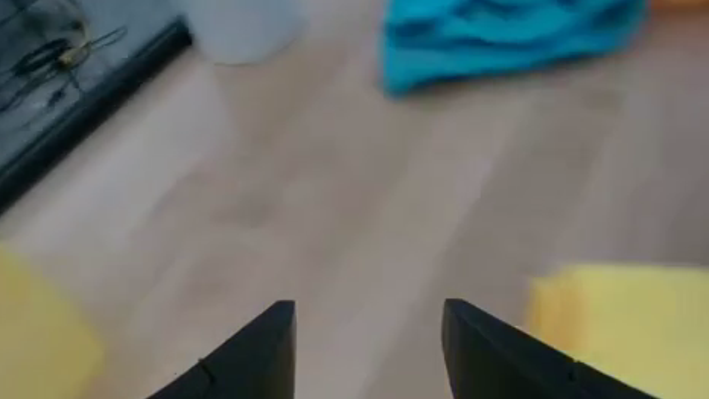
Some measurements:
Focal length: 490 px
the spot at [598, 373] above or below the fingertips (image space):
below
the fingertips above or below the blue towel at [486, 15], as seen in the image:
below
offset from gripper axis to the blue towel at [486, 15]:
right by 10.2cm; up by 8.6cm
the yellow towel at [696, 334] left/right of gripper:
right
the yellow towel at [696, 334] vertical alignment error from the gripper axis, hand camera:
down by 5.1cm
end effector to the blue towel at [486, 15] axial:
28.5cm
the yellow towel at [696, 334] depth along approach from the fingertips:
8.2cm
